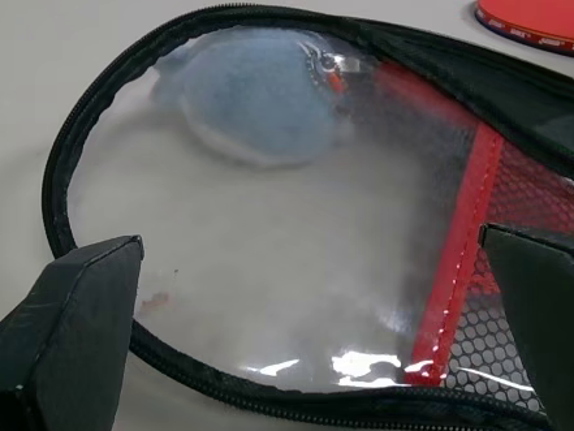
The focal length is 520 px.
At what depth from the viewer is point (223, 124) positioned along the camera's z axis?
0.227 metres

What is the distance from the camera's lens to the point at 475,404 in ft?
0.475

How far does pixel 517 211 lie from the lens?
0.194 metres

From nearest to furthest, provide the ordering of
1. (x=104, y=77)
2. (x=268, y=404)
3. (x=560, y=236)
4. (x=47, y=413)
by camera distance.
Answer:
(x=47, y=413) < (x=560, y=236) < (x=268, y=404) < (x=104, y=77)

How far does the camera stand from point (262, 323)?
179 millimetres

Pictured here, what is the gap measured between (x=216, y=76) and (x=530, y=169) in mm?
135

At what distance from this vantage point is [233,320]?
0.583ft

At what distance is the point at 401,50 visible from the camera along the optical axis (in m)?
0.226

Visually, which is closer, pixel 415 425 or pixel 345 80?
pixel 415 425

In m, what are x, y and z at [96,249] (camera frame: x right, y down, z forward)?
(-0.034, 0.006, 0.090)

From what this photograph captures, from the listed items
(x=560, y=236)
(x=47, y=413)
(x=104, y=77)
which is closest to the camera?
(x=47, y=413)

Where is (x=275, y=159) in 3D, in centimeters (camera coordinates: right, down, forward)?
(-0.6, -2.6, 24.1)

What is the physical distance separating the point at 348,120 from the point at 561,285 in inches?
6.67

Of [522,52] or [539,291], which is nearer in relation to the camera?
[539,291]

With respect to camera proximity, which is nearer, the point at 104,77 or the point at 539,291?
the point at 539,291

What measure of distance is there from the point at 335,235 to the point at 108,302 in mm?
140

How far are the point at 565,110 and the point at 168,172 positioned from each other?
0.729ft

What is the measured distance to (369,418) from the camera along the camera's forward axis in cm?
13.8

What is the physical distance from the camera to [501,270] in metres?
0.098

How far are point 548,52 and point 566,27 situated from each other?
32 millimetres

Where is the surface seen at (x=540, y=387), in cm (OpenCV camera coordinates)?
(4.1, 2.8, 8.6)

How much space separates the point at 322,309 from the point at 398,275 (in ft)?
0.119

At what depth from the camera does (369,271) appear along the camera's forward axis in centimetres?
20.2
